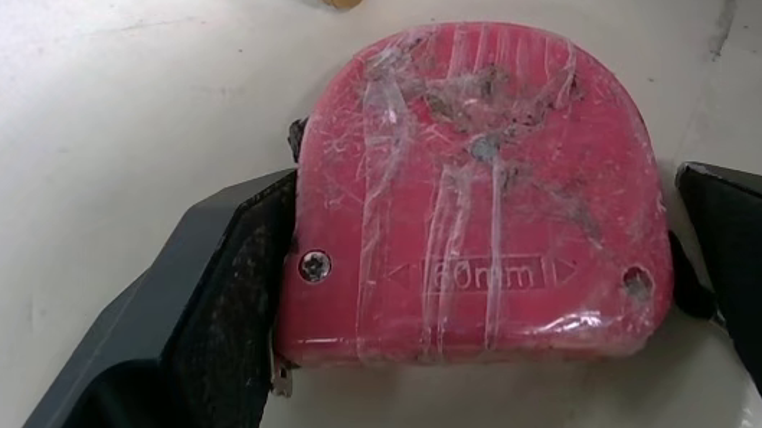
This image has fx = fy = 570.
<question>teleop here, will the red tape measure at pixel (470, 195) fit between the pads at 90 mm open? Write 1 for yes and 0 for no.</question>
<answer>1</answer>
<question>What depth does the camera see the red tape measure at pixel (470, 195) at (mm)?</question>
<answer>81 mm</answer>
